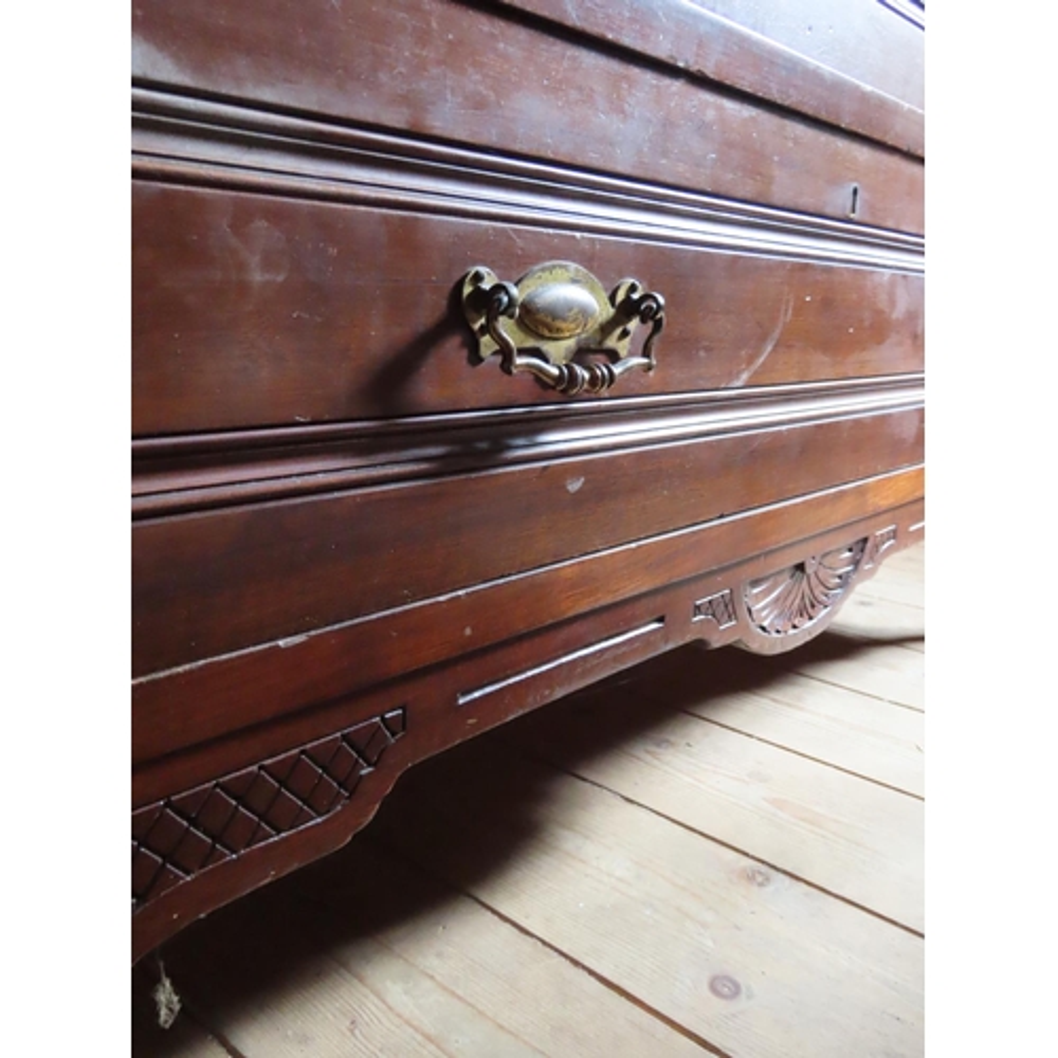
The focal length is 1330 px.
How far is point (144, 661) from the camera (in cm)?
55.2
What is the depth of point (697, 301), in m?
0.76
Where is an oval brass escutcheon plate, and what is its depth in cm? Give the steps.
Pixel: (561, 324)
Endpoints: (464, 307), (654, 339)
Size in the image = √((654 - 464)² + (339 - 307)²) = 193 px
True size ≈ 9.5 cm
Depth = focal length × true size / size in the image = 1330 × 9.5 / 193 = 65.5 cm
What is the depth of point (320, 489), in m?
0.59
